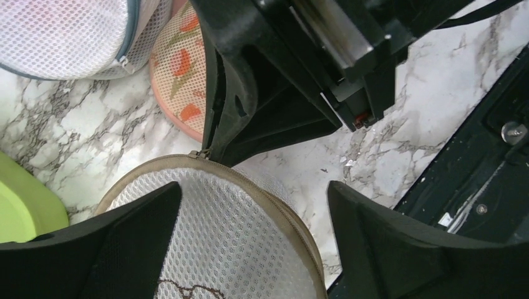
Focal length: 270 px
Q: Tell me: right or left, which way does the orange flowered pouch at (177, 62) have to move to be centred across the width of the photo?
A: right
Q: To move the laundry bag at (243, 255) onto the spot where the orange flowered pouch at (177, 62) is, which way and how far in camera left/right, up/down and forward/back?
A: 3.3 in to the left, 5.9 in up, 5.7 in forward
